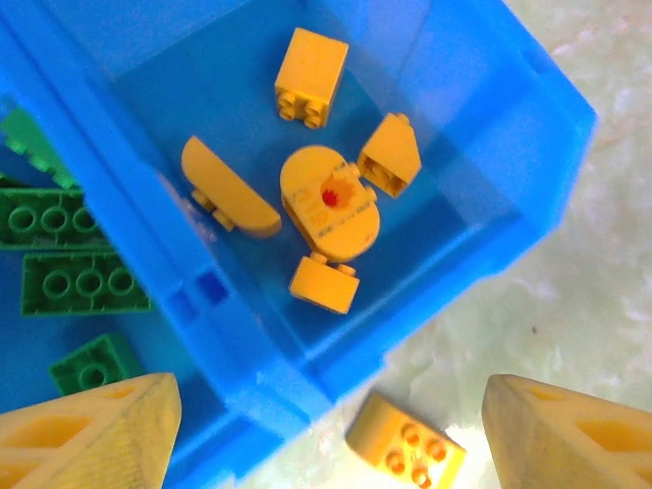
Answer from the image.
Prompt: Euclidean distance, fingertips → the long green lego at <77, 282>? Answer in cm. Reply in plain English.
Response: Measured at the fingertips, my distance to the long green lego at <77, 282> is 16.7 cm.

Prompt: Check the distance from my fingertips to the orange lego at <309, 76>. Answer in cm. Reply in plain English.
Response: The Euclidean distance from the gripper fingertips to the orange lego at <309, 76> is 17.7 cm.

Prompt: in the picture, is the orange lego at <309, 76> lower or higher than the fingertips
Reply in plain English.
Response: The orange lego at <309, 76> is higher in the picture.

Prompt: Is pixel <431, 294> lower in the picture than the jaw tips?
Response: No.

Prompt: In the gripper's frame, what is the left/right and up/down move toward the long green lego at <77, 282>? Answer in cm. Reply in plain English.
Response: The in-plane displacement from the gripper axis to the long green lego at <77, 282> amounts to 12.9 cm to the left and 4.3 cm down.

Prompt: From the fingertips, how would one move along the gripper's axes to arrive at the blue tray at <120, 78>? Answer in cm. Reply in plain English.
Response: In the tool frame, the blue tray is offset from the fingertips by 13.0 cm to the left, 4.2 cm up and 19.0 cm forward.

